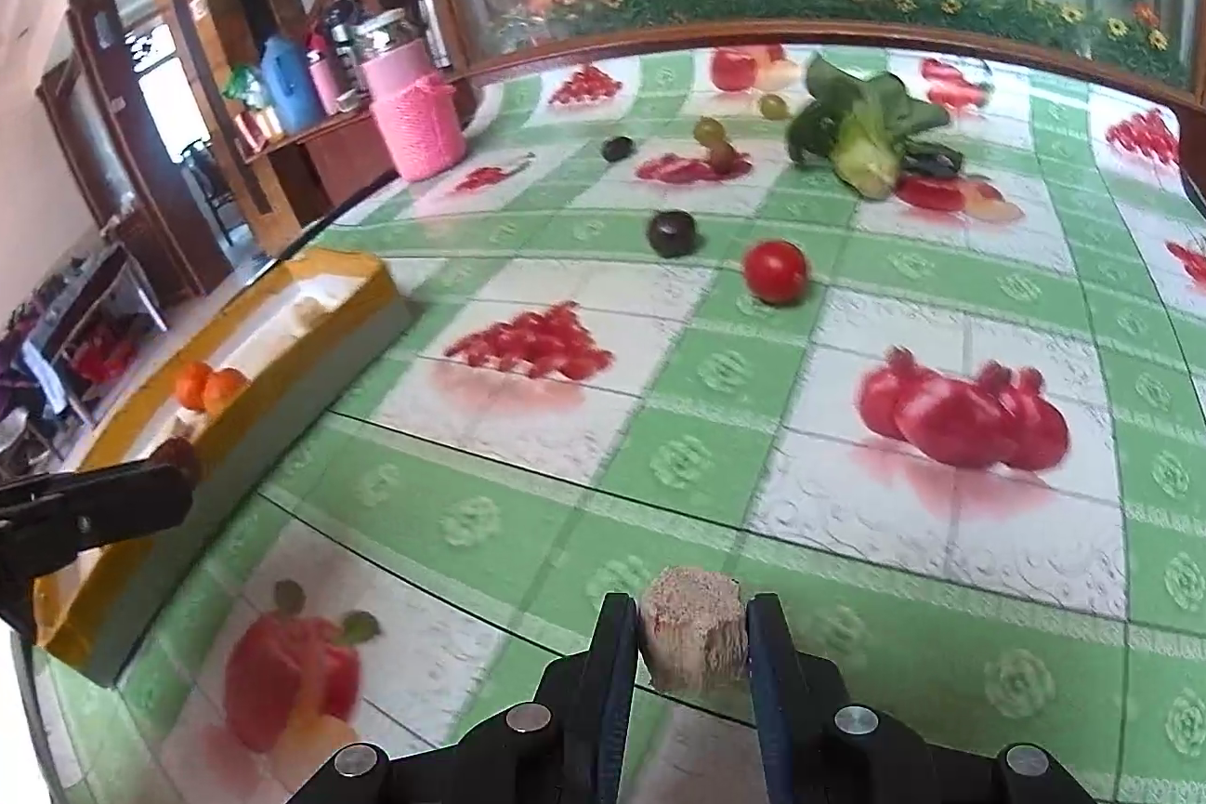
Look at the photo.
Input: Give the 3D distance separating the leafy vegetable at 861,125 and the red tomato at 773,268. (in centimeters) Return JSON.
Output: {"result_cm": 16.2}
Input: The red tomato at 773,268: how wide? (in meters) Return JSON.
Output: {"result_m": 0.030}
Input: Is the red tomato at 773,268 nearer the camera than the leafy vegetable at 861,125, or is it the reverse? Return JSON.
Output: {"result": "red tomato"}
